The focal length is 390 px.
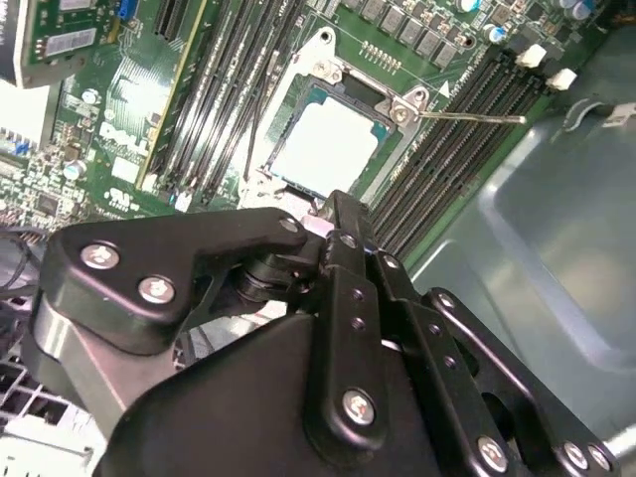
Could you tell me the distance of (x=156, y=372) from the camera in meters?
0.068

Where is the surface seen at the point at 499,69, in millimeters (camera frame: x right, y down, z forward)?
(92, -85, 197)

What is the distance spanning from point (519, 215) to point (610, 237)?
5.1 cm

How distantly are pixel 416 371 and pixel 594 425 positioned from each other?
7.9 centimetres

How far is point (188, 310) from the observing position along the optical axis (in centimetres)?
7.2

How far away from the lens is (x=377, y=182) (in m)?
0.231

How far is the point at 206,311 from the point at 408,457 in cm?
5.8

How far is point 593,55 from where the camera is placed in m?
0.196

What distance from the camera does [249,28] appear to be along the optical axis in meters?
0.187

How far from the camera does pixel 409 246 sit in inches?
10.07

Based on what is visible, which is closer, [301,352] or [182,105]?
[301,352]

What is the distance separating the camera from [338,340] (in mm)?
74

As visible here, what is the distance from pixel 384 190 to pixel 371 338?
0.165 meters

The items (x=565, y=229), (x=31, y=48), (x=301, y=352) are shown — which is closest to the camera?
(x=301, y=352)

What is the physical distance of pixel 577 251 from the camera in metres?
0.164

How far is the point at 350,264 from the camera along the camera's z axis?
0.110 m

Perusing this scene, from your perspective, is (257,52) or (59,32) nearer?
(59,32)

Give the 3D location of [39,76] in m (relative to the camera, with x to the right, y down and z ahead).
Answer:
(-0.104, -0.060, 0.146)

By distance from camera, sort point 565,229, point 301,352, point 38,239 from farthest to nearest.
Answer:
1. point 38,239
2. point 565,229
3. point 301,352

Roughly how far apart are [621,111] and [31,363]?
225 mm

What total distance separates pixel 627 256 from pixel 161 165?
21.9 centimetres

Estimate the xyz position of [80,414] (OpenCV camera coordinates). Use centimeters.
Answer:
(-15.0, 11.3, 24.7)

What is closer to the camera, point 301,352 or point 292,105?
point 301,352
